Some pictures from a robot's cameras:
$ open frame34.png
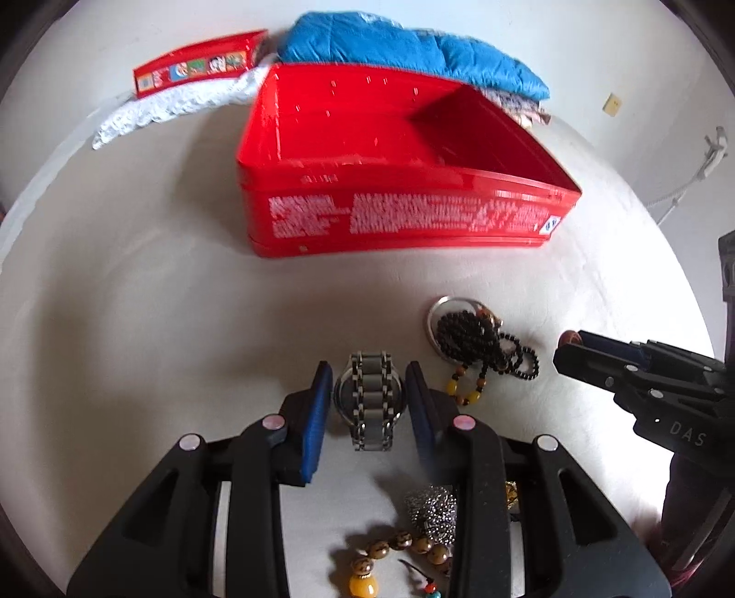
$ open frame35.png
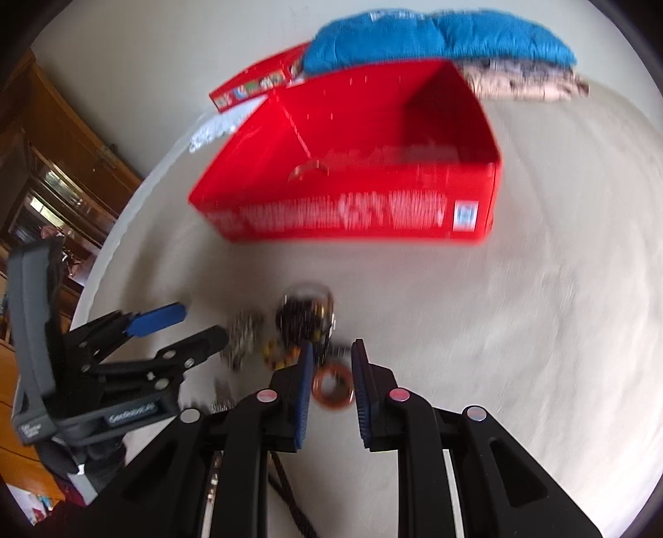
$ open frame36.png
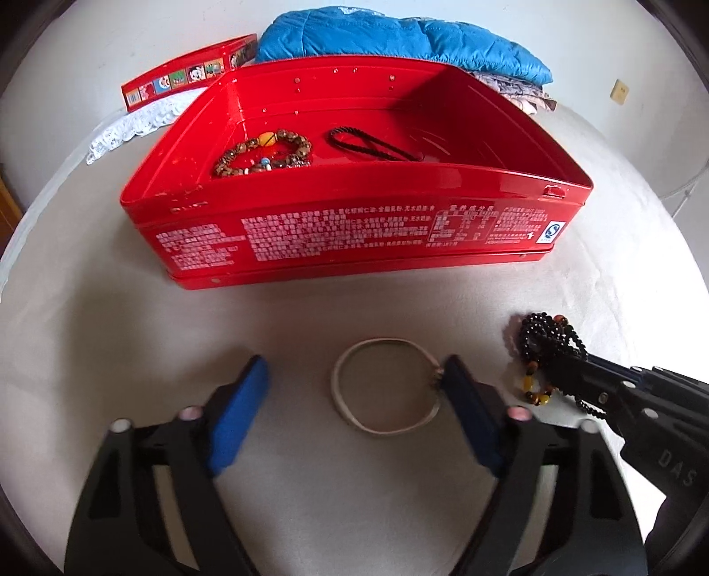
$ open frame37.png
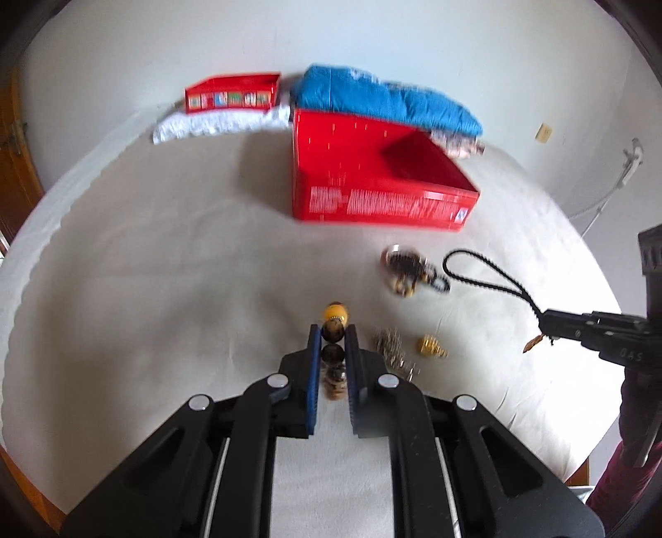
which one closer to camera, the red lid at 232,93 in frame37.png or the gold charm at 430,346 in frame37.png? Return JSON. {"value": "gold charm"}
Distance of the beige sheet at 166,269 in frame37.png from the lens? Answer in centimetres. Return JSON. {"value_cm": 22.0}
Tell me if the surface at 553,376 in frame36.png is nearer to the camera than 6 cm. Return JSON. {"value": false}
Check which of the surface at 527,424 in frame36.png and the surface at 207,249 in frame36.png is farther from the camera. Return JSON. {"value": "surface at 207,249 in frame36.png"}
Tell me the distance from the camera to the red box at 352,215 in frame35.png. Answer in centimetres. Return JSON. {"value_cm": 16.8}
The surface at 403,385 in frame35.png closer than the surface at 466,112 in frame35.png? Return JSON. {"value": true}
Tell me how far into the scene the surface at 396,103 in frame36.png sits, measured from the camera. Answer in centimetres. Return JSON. {"value_cm": 25.4}
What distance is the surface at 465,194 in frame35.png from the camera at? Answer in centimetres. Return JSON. {"value_cm": 12.4}
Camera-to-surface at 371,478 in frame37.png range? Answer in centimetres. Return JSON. {"value_cm": 14.1}
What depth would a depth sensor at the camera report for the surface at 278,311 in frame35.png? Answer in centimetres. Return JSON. {"value_cm": 18.2}
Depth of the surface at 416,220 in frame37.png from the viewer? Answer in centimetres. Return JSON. {"value_cm": 31.4}
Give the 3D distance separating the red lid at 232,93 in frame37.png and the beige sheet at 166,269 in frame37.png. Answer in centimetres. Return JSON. {"value_cm": 46.4}
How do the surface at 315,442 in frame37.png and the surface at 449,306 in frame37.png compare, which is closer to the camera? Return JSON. {"value": "surface at 315,442 in frame37.png"}
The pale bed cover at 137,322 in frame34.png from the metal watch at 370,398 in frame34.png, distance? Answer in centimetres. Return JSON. {"value_cm": 14.6}
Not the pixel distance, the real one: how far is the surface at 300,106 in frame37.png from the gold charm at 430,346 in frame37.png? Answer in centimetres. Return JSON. {"value_cm": 51.6}
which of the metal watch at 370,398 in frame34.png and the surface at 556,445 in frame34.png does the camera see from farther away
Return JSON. {"value": "metal watch at 370,398 in frame34.png"}
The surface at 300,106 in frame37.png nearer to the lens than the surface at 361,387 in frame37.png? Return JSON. {"value": false}
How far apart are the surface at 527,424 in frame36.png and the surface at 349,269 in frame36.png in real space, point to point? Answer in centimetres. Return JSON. {"value_cm": 10.7}
